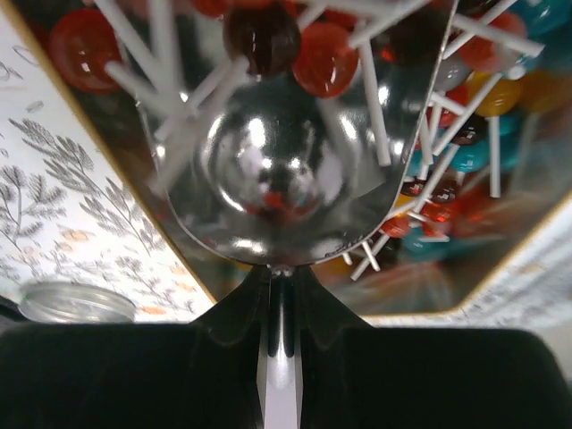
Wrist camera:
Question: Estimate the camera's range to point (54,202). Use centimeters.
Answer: About 17.7 centimeters.

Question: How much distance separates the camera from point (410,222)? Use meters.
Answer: About 0.163 meters.

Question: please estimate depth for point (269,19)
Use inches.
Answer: About 2.5 inches.

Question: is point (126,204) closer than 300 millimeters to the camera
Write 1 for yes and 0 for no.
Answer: 1

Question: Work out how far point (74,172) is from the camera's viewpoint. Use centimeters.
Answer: About 15.9 centimeters.

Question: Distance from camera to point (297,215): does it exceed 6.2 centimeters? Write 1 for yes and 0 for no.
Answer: 1

